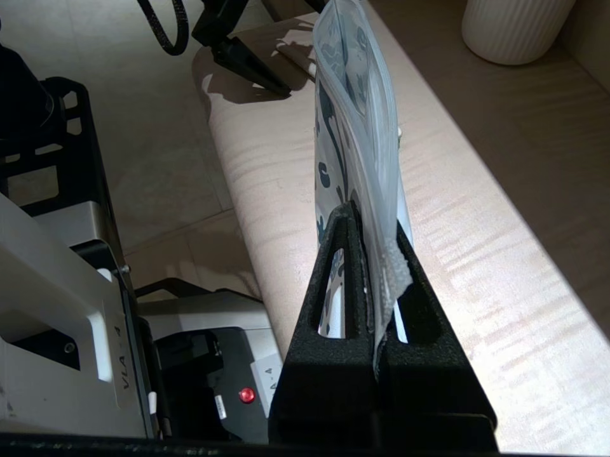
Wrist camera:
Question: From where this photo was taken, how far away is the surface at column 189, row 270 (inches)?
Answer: 44.1in.

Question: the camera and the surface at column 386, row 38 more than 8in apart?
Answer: Yes.

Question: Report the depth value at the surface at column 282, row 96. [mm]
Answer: 390mm.

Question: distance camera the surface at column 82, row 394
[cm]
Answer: 28.4cm.

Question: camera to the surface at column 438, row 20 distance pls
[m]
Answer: 0.427m.

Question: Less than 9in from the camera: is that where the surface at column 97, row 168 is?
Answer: No.

